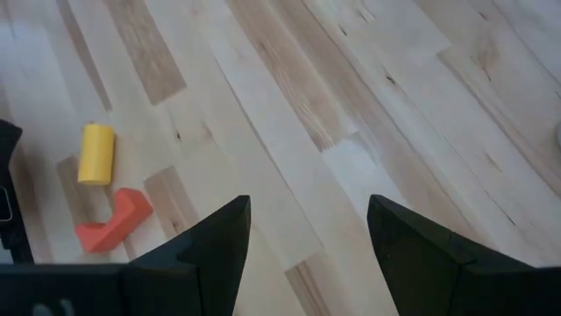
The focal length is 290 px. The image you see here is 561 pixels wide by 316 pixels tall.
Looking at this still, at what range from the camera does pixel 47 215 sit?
1.006ft

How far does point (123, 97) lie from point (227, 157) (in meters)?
0.151

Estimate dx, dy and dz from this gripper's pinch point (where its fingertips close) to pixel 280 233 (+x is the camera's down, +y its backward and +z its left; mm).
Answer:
(51, -159, 15)

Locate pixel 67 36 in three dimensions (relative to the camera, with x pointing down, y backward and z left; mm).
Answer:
(-159, -364, 280)

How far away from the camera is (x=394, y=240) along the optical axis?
8.5cm

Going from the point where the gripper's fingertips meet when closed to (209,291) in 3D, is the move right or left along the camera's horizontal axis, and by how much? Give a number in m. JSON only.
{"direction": "left", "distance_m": 0.028}

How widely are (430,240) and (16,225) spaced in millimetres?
403

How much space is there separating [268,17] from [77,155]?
26.8cm

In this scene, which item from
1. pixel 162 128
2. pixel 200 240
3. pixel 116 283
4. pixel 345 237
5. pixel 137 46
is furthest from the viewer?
pixel 137 46

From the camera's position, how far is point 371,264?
0.823ft

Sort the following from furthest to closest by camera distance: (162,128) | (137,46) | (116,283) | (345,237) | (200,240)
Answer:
(137,46) > (162,128) > (345,237) > (200,240) > (116,283)

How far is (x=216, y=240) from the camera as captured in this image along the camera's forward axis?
2.75 inches

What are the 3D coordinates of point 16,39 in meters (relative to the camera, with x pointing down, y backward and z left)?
(-0.158, -0.374, 0.355)

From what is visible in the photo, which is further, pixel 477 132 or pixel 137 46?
pixel 137 46

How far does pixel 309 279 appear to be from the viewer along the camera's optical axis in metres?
0.255

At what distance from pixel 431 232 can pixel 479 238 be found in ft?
0.718

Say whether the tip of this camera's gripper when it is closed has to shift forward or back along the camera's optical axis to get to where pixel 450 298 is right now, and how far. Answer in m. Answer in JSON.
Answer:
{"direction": "back", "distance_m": 0.048}

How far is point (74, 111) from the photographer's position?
0.335 meters

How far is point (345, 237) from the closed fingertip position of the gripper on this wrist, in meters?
0.165

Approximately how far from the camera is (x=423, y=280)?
71mm

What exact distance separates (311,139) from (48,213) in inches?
11.63

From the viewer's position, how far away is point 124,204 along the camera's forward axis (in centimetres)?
26.5

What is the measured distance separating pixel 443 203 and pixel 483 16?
20.0cm

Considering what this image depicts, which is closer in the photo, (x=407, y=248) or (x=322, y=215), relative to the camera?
(x=407, y=248)

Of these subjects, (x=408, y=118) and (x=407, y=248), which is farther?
(x=408, y=118)

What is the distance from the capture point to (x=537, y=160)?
0.252 metres

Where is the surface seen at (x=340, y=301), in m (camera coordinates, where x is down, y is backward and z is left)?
(0.123, -0.247, -0.049)
